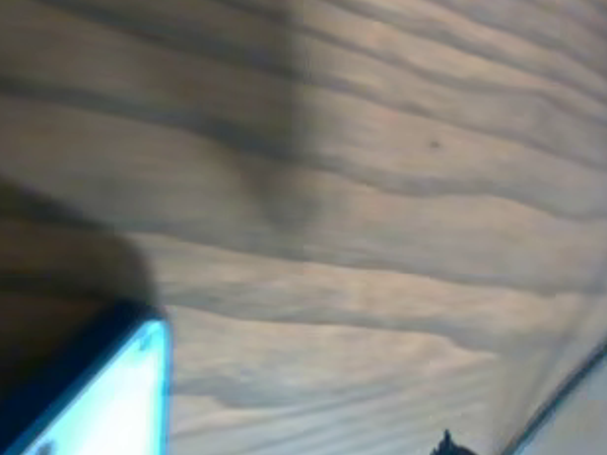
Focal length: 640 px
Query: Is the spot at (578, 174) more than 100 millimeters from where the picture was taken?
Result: Yes.
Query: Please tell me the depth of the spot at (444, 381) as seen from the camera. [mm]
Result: ~199 millimeters.
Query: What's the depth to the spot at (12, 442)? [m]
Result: ~0.080 meters.
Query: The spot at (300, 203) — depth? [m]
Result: ~0.127 meters.
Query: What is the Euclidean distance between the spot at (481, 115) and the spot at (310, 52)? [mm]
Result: ~61 millimeters.
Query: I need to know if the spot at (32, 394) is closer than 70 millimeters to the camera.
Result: No.
